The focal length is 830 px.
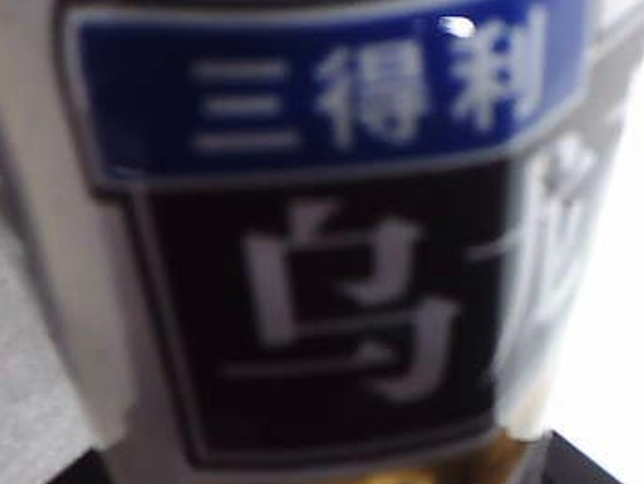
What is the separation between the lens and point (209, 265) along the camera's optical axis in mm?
61

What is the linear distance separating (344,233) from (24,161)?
0.025 m

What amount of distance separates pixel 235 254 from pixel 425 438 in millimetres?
24

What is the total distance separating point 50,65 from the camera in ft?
0.182

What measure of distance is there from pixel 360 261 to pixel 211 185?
0.041 ft

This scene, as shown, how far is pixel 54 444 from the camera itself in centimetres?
34.0

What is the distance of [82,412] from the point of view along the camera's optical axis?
347mm

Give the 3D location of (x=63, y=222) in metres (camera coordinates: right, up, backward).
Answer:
(-0.020, 0.001, -0.063)

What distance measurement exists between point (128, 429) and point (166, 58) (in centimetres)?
3.5

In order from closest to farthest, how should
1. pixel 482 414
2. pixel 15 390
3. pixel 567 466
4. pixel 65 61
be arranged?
1. pixel 65 61
2. pixel 482 414
3. pixel 567 466
4. pixel 15 390

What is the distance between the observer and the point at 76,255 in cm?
6.4

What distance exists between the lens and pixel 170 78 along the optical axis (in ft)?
0.177

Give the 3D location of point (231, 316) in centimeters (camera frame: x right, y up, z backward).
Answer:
(-0.7, -0.6, -6.3)

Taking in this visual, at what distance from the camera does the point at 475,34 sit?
0.177 feet

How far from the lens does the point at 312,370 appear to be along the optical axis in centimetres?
6.6

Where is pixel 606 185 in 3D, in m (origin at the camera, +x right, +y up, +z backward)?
(0.129, 0.026, -0.377)

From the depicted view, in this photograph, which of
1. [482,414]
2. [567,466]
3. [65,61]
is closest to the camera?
[65,61]

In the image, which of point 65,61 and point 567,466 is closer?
point 65,61

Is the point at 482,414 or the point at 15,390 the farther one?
the point at 15,390

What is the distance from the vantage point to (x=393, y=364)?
0.067 m

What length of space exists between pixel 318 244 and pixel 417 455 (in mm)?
23
